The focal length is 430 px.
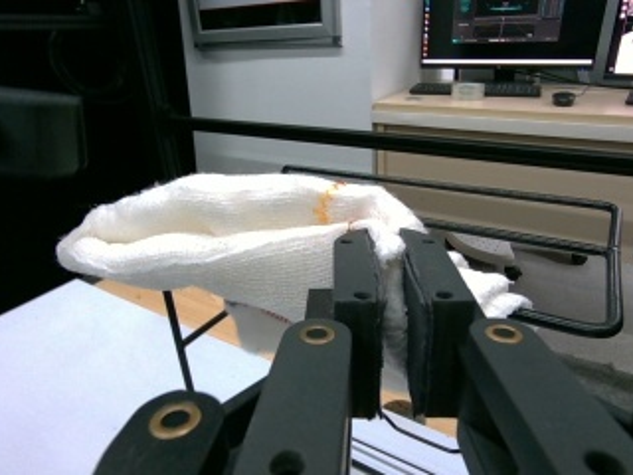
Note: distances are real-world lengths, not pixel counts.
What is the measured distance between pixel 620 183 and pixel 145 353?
1.235m

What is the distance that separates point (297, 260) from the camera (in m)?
0.099

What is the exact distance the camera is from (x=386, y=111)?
1379 millimetres

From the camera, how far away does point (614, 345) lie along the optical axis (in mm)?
1347

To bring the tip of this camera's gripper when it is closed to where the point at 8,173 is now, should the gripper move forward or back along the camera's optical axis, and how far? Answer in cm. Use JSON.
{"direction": "forward", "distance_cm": 3.1}

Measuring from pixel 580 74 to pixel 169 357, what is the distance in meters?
1.568

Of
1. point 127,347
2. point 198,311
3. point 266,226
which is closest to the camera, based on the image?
point 266,226

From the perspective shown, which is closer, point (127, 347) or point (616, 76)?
point (127, 347)

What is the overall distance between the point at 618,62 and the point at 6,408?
1.691 metres

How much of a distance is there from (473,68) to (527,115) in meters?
0.533

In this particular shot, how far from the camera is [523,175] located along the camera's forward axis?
4.159 feet

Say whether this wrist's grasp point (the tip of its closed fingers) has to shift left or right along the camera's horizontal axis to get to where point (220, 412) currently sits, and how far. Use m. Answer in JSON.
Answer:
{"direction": "left", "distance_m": 0.028}

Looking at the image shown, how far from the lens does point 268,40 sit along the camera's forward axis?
1.525 m

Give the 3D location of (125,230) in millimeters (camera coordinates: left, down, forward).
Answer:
(51, -2, 118)

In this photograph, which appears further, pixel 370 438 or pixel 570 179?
pixel 570 179

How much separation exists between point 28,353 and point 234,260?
0.581 m

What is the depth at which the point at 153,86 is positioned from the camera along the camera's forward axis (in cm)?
149.4

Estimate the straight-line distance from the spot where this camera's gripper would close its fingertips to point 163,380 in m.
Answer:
0.446

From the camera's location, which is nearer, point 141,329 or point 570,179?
point 141,329

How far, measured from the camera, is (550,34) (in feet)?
4.596

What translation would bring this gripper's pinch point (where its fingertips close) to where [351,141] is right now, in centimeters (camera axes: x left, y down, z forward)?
(-7.8, -26.4, 104.1)

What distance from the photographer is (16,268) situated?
154.8cm

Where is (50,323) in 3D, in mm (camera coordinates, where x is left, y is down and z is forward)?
(362, 118, 609)

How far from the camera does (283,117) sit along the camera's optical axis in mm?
1616

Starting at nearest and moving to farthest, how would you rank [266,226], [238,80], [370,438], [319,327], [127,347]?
1. [319,327]
2. [266,226]
3. [370,438]
4. [127,347]
5. [238,80]

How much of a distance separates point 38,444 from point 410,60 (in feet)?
5.243

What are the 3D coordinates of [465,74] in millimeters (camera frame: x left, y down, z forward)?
(-611, -667, 1713)
